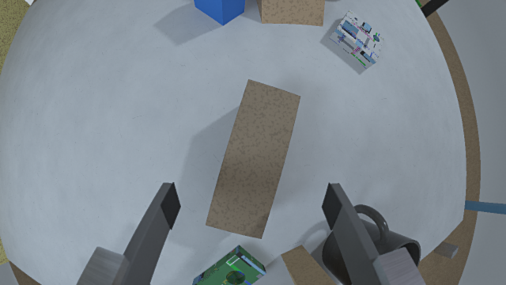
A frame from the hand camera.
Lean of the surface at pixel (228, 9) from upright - 0°
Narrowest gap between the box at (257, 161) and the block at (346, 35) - 153 mm
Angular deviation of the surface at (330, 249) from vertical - 0°
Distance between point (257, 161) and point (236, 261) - 124 mm
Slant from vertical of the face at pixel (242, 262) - 90°
